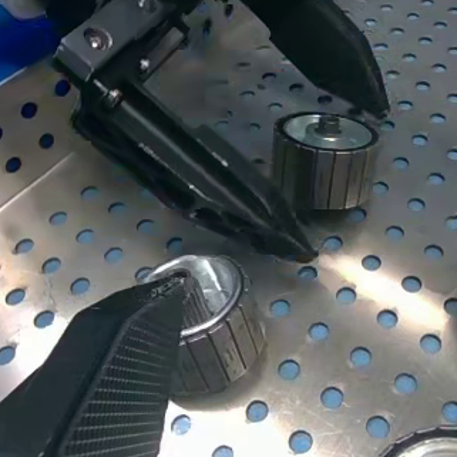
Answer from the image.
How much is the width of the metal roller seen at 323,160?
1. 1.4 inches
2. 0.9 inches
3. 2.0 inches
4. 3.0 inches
1. 1.4 inches

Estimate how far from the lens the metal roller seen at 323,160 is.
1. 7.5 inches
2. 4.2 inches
1. 7.5 inches

